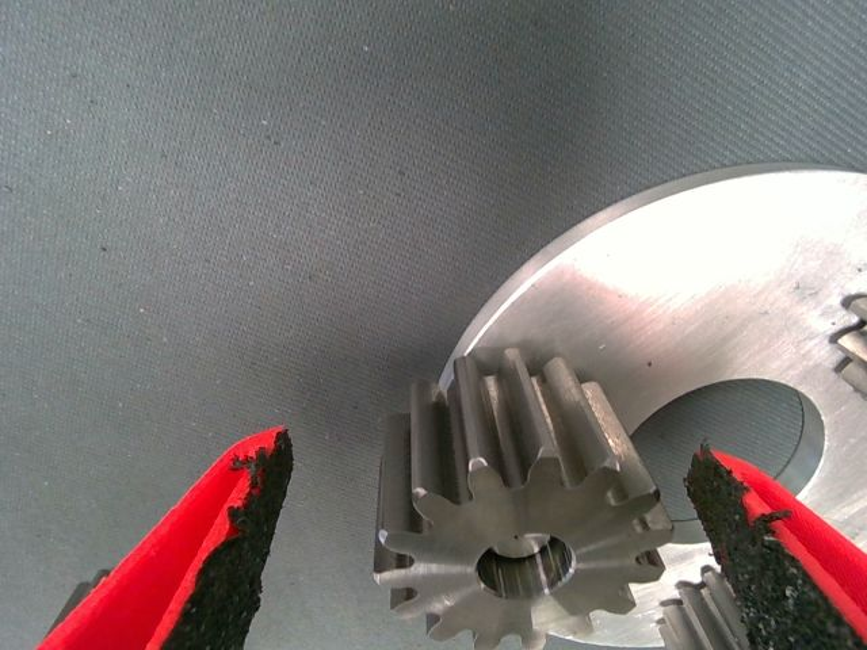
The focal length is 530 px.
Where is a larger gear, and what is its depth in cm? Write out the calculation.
Position in the image: (522, 522)
Edges: (375, 579), (629, 436)
Size in pixels = sqrt((629 - 375)^2 + (579 - 436)^2) = 291 px
Actual size ≈ 4.7 cm
Distance from the camera = focal length * actual size / size in pixels = 530 * 4.7 / 291 = 8.6 cm
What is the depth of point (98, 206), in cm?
9.4
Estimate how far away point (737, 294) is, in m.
0.101
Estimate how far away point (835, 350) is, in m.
0.109
